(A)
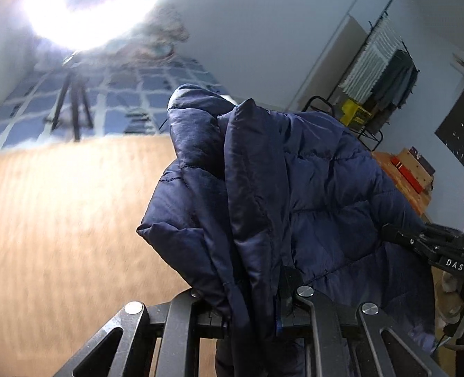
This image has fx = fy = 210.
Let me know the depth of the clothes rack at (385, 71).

Depth: 155 centimetres.

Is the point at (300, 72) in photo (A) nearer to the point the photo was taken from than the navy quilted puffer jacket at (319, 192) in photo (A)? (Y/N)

N

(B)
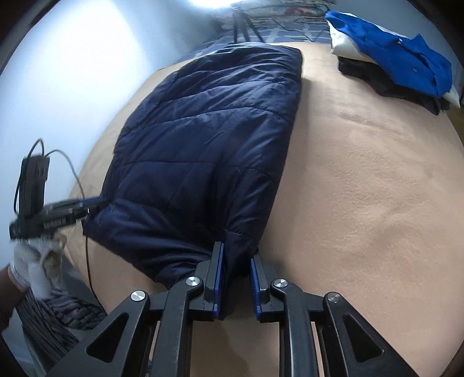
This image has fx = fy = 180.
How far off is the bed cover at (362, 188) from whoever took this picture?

Roughly 16 centimetres.

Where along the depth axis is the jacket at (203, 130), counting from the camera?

About 17 centimetres from the camera.

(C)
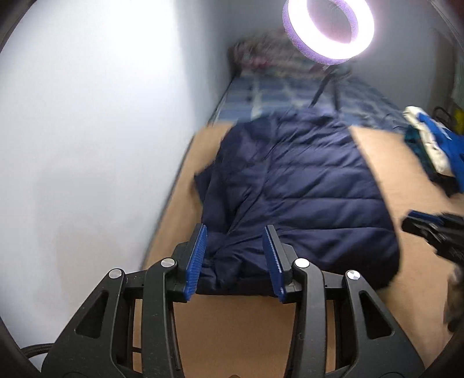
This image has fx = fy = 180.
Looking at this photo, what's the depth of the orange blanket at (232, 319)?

Looks like 18 centimetres.

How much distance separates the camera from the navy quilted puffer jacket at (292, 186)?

The depth is 30 centimetres.

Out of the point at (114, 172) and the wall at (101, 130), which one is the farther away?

The farther one is the point at (114, 172).

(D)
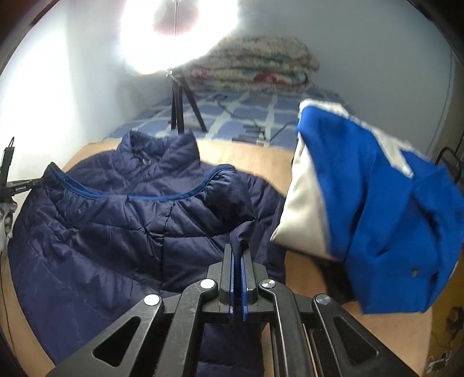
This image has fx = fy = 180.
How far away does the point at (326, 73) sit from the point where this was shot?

About 92 centimetres from the camera.

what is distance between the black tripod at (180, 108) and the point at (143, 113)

Approximately 32 centimetres.

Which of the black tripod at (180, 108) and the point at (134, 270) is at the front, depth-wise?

The point at (134, 270) is closest.

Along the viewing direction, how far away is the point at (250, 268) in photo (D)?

Depth: 9 centimetres.

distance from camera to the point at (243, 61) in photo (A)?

Roughly 151 centimetres from the viewpoint.

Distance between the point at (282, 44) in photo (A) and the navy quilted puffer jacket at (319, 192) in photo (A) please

Close to 184 centimetres.

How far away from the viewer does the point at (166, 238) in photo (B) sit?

Looks like 16 centimetres.

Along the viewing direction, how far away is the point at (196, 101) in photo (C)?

That's 50 centimetres.

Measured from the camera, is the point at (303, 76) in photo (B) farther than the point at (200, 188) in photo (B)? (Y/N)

Y

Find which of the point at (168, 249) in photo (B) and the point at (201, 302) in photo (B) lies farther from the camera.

The point at (168, 249) in photo (B) is further.

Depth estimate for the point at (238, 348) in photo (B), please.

That's 14 centimetres.

